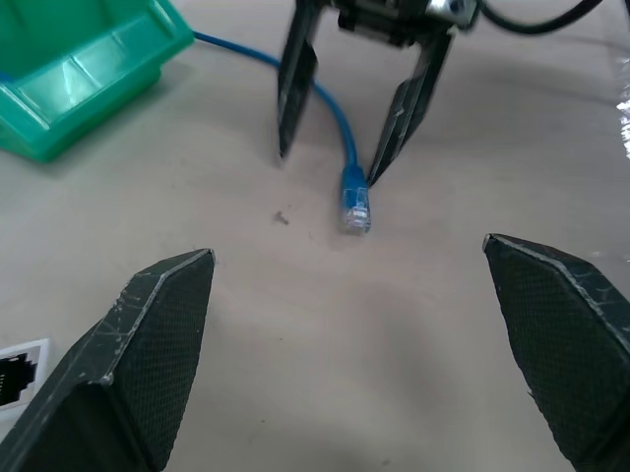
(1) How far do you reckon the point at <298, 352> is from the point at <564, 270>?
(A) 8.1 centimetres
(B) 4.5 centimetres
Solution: A
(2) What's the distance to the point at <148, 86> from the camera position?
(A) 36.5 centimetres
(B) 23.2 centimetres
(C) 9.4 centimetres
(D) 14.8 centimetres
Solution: B
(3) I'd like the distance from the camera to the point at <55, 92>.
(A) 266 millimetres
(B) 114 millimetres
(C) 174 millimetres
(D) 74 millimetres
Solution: C
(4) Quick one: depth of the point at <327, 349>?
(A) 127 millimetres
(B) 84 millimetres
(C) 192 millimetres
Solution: A
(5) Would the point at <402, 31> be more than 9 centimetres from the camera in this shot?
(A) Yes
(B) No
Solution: A
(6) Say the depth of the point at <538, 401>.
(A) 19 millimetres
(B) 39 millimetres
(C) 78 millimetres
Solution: C
